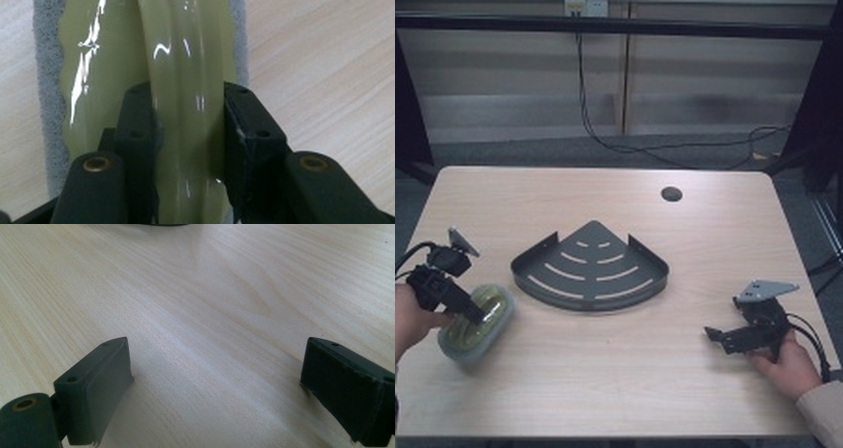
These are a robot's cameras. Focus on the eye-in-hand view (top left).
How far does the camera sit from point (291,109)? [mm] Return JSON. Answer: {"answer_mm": 207}
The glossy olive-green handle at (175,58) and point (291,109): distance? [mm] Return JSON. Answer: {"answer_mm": 132}
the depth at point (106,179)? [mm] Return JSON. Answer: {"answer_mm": 66}
